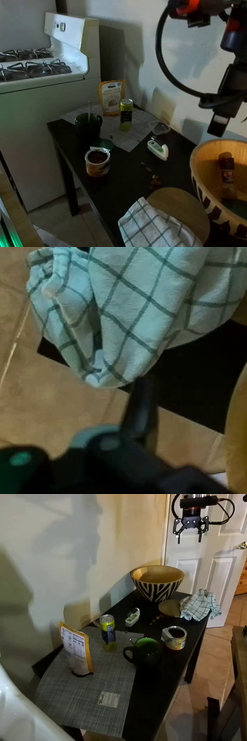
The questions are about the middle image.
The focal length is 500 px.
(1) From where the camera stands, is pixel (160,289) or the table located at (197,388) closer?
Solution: pixel (160,289)
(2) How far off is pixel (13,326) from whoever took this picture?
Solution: 140.1 centimeters
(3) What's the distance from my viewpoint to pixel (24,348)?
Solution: 142.0 centimeters
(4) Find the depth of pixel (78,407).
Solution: 145.8 centimeters
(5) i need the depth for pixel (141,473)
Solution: 10.1 centimeters
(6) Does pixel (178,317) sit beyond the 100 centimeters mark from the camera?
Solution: no
